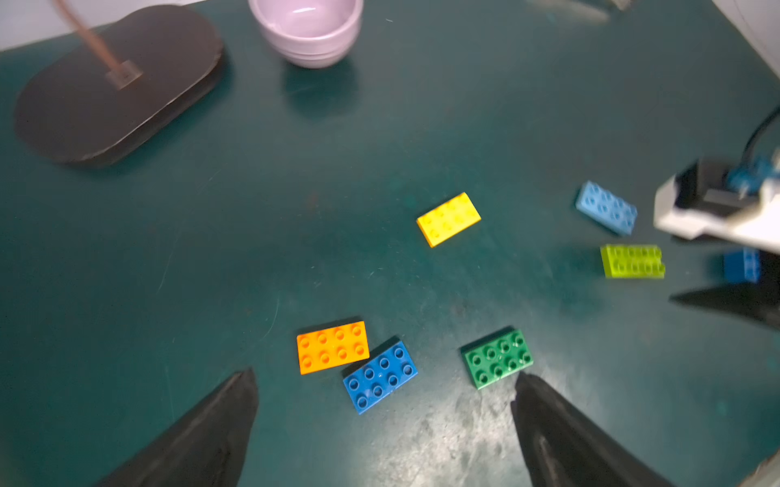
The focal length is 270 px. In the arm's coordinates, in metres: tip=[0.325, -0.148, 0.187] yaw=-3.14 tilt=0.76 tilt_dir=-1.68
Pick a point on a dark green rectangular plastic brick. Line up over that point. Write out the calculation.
Dark green rectangular plastic brick: pixel (499, 357)
Where the gripper would land: (369, 349)
Gap right in the picture: about 0.128 m
Gap up in the picture: about -0.008 m
Picture right, in the arm's axes = (cos(yaw), sin(yaw)) = (cos(-3.14), sin(-3.14)) = (-1.000, -0.002)
Picture up, in the arm's axes = (-sin(yaw), cos(yaw)) = (0.002, -1.000)
Move = gap right * picture right + gap up * picture up = 0.128 * (-1.000, -0.002) + (-0.008) * (0.002, -1.000) = (-0.128, 0.008) m
Target = tip + move = (0.325, -0.148) + (-0.128, 0.008) = (0.197, -0.140) m
Length of the move = sqrt((-0.128)^2 + 0.008^2) = 0.128 m
Lined up to begin with (within 0.02 m)? 0.128 >= 0.02, so no
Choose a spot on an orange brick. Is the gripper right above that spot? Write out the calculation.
Orange brick: pixel (331, 347)
Where the gripper would land: (369, 349)
Gap right in the picture: about -0.036 m
Gap up in the picture: about 0.002 m
Picture right, in the arm's axes = (cos(yaw), sin(yaw)) = (cos(-3.14), sin(-3.14)) = (-1.000, -0.002)
Picture up, in the arm's axes = (-sin(yaw), cos(yaw)) = (0.002, -1.000)
Move = gap right * picture right + gap up * picture up = -0.036 * (-1.000, -0.002) + 0.002 * (0.002, -1.000) = (0.036, -0.002) m
Target = tip + move = (0.325, -0.148) + (0.036, -0.002) = (0.361, -0.150) m
Length of the move = sqrt(0.036^2 + (-0.002)^2) = 0.036 m
Lined up (within 0.02 m)? 0.036 >= 0.02, so no
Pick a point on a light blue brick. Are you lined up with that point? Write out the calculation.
Light blue brick: pixel (599, 203)
Where the gripper would land: (369, 349)
Gap right in the picture: about 0.268 m
Gap up in the picture: about 0.149 m
Picture right, in the arm's axes = (cos(yaw), sin(yaw)) = (cos(-3.14), sin(-3.14)) = (-1.000, -0.002)
Picture up, in the arm's axes = (-sin(yaw), cos(yaw)) = (0.002, -1.000)
Move = gap right * picture right + gap up * picture up = 0.268 * (-1.000, -0.002) + 0.149 * (0.002, -1.000) = (-0.268, -0.150) m
Target = tip + move = (0.325, -0.148) + (-0.268, -0.150) = (0.057, -0.298) m
Length of the move = sqrt((-0.268)^2 + (-0.150)^2) = 0.307 m
Lined up (within 0.02 m)? 0.307 >= 0.02, so no
